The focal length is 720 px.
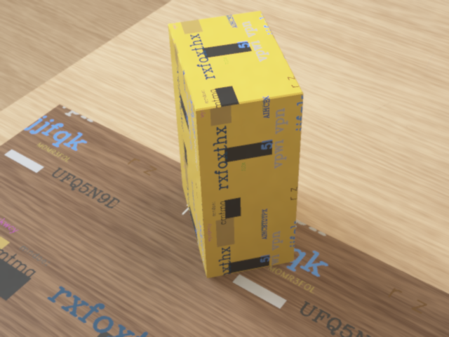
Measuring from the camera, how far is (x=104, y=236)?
1.738 ft

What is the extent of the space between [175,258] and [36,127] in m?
0.197

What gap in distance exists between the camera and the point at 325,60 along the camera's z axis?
0.690 m

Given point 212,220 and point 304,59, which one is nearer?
point 212,220

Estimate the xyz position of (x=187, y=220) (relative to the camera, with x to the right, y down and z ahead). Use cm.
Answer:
(-2.8, 3.9, 53.9)

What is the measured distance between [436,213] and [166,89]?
0.876ft

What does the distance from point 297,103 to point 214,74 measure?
5.2cm

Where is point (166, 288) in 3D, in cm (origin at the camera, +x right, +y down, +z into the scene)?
(-4.0, 8.2, 49.3)

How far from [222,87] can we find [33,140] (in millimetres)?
258

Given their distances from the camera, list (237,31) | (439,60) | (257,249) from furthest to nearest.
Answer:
(439,60) → (257,249) → (237,31)

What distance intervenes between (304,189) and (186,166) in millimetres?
108

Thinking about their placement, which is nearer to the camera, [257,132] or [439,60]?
[257,132]

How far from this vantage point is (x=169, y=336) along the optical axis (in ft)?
1.524

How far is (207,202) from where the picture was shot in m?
0.448

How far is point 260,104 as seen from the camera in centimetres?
40.6

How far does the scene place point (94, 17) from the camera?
2.506 meters

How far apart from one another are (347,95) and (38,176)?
0.278 meters

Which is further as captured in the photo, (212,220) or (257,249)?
(257,249)

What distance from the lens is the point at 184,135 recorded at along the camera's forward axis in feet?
1.590

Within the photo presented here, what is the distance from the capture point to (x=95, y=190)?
0.566 meters

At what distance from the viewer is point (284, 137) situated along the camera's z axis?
16.80 inches

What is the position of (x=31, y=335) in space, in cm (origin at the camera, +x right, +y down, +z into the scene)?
(-12.5, 10.8, 46.8)

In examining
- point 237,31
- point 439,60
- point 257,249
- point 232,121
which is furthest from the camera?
point 439,60
